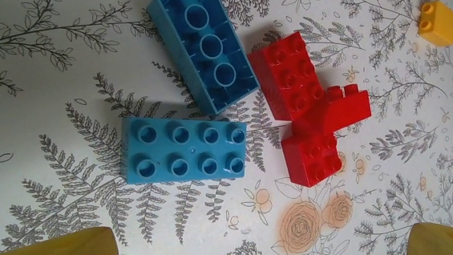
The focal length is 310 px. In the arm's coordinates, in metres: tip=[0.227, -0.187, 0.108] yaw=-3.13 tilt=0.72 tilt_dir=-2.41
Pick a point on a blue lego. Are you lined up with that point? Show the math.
Blue lego: at (188, 14)
Spot straight below the gripper: (166, 187)
Gap right in the image ≈ 0.007 m
Gap up in the image ≈ 0.093 m
Image right, in the arm's axes = (cos(yaw), sin(yaw)) = (cos(-3.13), sin(-3.13)) = (-1.000, -0.012)
Image up, in the arm's axes = (-sin(yaw), cos(yaw)) = (0.012, -1.000)
Move = gap right × image right + gap up × image up = 0.007 × (-1.000, -0.012) + 0.093 × (0.012, -1.000) = (-0.006, -0.093) m
Goal = tip + move = (0.227, -0.187) + (-0.006, -0.093) = (0.221, -0.280) m
Distance to move = √((-0.006)² + (-0.093)²) = 0.093 m
Lined up (within 0.02 m)? 0.093 ≥ 0.02, so no
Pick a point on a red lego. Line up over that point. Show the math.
Red lego: at (282, 66)
Spot straight below the gripper: (166, 187)
Gap right in the image ≈ 0.066 m
Gap up in the image ≈ 0.070 m
Image right, in the arm's axes = (cos(yaw), sin(yaw)) = (cos(-3.13), sin(-3.13)) = (-1.000, -0.012)
Image up, in the arm's axes = (-sin(yaw), cos(yaw)) = (0.012, -1.000)
Move = gap right × image right + gap up × image up = 0.066 × (-1.000, -0.012) + 0.070 × (0.012, -1.000) = (-0.065, -0.071) m
Goal = tip + move = (0.227, -0.187) + (-0.065, -0.071) = (0.162, -0.258) m
Distance to move = √((-0.065)² + (-0.071)²) = 0.096 m
Lined up before the move (within 0.02 m)? 0.096 ≥ 0.02, so no
